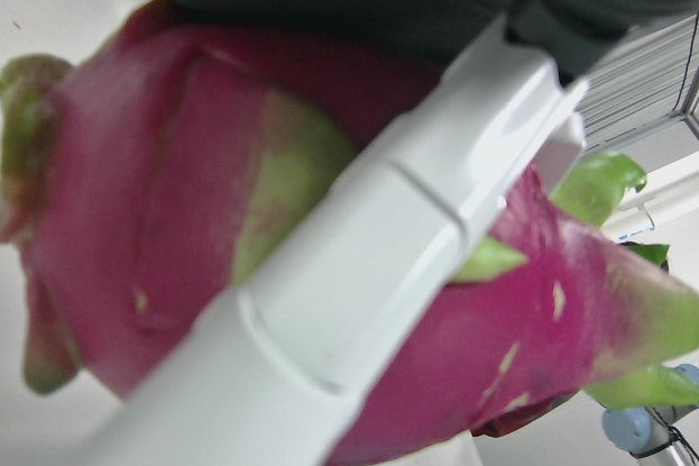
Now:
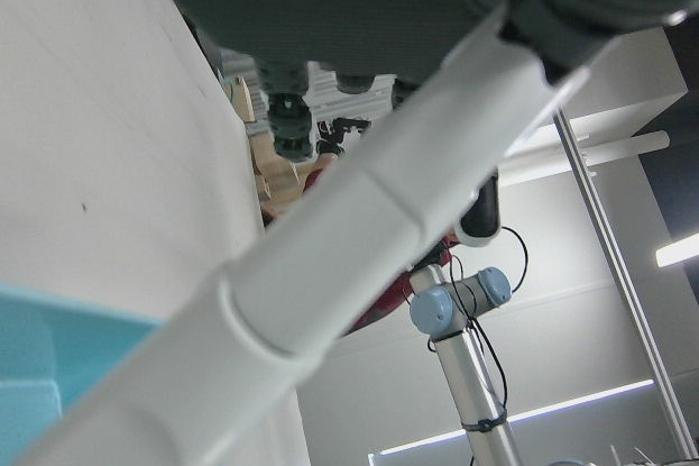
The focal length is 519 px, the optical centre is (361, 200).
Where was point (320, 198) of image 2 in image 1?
moved
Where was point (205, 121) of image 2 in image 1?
hidden
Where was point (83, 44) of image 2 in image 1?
hidden
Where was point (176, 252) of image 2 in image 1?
hidden
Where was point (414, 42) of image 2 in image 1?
moved
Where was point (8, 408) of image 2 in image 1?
out of view
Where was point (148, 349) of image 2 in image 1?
on the gripper
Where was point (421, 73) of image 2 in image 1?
on the gripper
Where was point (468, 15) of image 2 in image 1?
on the gripper
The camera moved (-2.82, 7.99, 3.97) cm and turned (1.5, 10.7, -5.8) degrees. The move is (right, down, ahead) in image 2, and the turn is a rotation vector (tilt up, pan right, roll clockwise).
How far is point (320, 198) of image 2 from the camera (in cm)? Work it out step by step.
Match in image 1: it moved, so can't triangulate
Depth by eye ≈ 7.0 cm
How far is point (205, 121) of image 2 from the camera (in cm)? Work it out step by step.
Match in image 1: hidden, so can't triangulate
Depth by eye ≈ 96.9 cm
